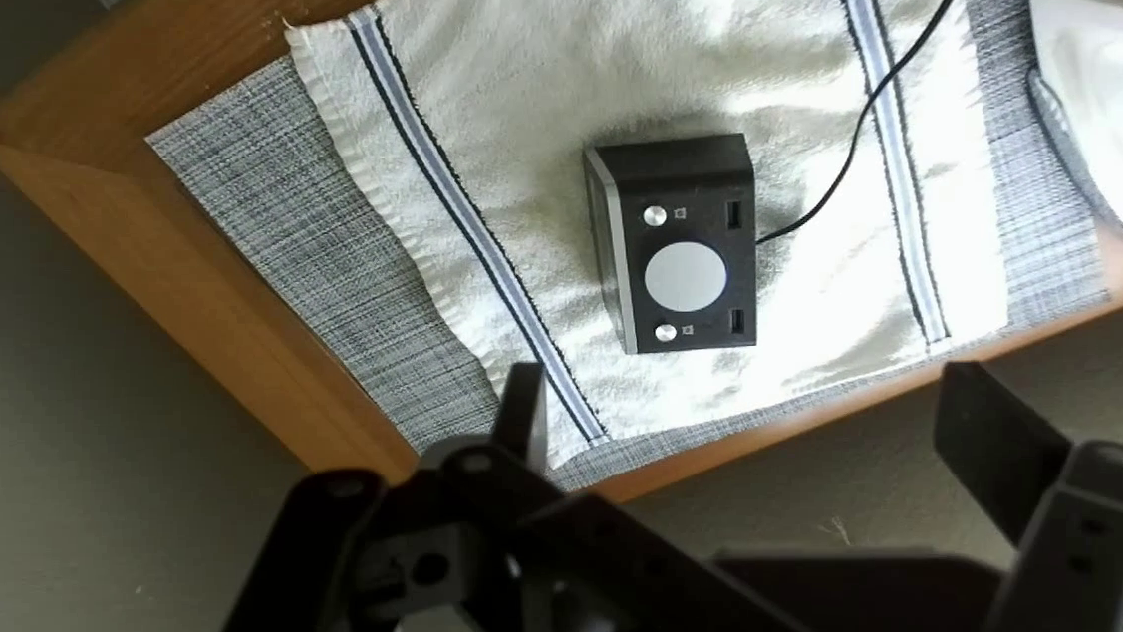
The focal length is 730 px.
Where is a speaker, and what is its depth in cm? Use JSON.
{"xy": [685, 250], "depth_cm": 35.2}
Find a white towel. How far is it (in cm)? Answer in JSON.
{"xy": [563, 62], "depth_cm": 36.7}
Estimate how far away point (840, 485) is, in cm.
51.2
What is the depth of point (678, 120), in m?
0.379
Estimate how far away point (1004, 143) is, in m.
0.393
